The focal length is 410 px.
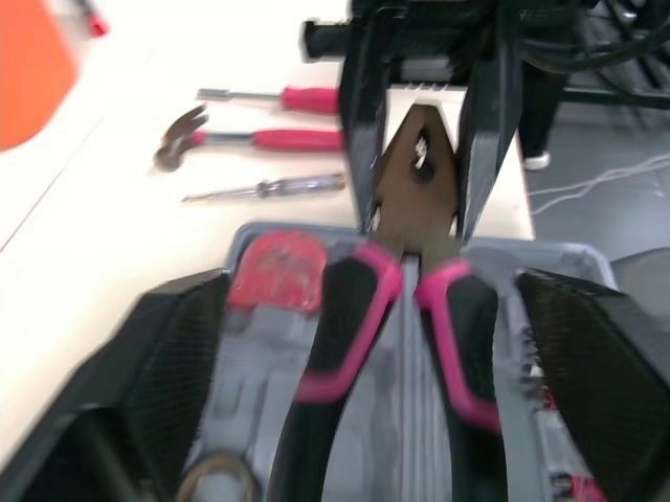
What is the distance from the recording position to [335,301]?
10.4cm

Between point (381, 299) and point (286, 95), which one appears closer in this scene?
point (381, 299)

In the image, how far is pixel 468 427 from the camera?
8.8 cm

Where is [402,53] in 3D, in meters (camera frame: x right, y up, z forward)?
(0.024, 0.070, 0.145)

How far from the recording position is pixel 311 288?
0.841ft

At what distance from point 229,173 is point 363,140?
25.0 centimetres

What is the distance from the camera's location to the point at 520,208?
318mm

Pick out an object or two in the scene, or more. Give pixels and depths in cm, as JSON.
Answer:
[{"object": "hammer", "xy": [242, 137], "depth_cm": 36.2}]

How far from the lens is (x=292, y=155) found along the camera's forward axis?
14.19 inches

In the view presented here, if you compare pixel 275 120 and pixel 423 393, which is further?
pixel 275 120

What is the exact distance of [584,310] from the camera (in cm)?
7.2

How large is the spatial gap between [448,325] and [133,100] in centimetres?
43.5

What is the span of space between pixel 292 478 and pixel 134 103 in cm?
43.5

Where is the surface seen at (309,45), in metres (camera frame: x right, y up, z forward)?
(-0.009, 0.071, 0.142)

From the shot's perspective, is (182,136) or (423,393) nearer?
(423,393)

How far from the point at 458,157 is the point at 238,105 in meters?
0.333

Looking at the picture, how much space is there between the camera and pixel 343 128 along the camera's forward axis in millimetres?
124

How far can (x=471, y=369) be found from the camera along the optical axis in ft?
0.308
